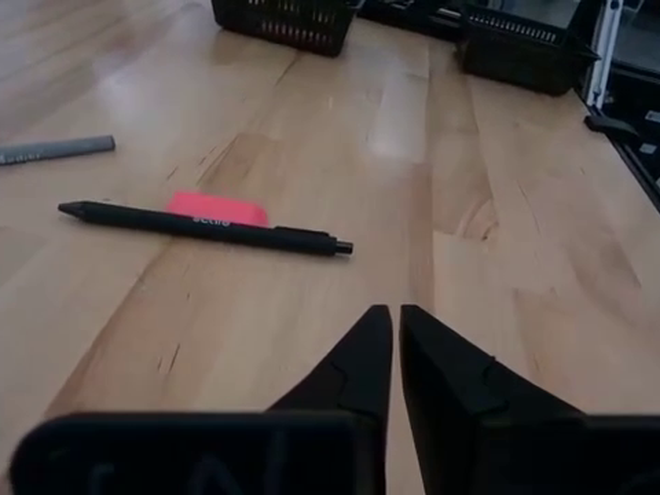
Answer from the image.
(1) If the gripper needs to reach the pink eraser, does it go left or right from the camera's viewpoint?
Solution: Left.
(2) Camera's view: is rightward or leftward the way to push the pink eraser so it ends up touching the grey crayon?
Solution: Leftward.
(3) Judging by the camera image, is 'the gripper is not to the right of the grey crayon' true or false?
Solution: False.
